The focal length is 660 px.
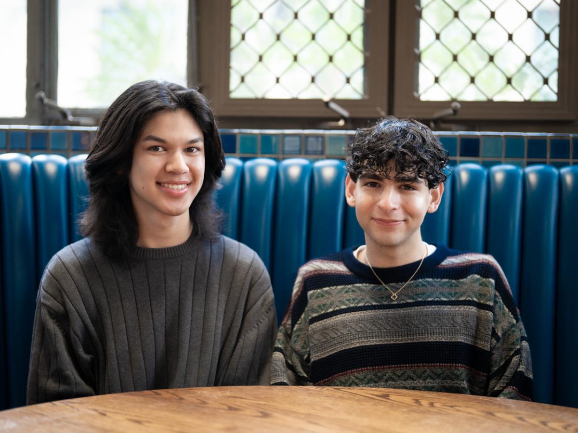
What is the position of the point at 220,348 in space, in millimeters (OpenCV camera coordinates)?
(-181, 348, 1739)

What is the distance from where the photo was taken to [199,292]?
1.73 m

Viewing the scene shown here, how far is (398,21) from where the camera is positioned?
2395mm

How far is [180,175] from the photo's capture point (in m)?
1.68

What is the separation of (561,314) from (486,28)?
1.07 metres

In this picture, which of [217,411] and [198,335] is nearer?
[217,411]

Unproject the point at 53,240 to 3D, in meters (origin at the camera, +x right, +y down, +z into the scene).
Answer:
(-0.72, 0.07, 2.02)

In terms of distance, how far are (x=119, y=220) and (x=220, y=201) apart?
1.29 ft

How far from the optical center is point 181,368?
5.48 feet

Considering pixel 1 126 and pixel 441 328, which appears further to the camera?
pixel 1 126

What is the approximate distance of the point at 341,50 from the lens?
2444 millimetres

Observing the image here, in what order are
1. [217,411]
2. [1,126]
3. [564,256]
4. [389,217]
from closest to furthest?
[217,411]
[389,217]
[564,256]
[1,126]

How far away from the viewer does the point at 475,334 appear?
1.62m

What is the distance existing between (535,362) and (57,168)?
5.08 ft

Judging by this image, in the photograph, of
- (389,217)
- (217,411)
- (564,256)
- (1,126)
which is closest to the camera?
(217,411)

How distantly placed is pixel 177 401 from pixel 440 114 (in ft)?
5.11

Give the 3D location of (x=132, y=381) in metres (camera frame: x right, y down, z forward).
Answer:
(-0.40, 0.42, 1.66)

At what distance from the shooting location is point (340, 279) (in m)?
1.70

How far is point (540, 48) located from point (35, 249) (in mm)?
1852

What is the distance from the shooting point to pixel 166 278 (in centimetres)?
171

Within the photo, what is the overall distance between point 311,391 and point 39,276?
46.1 inches

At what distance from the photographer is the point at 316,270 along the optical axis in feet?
5.73

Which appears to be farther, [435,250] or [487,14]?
[487,14]
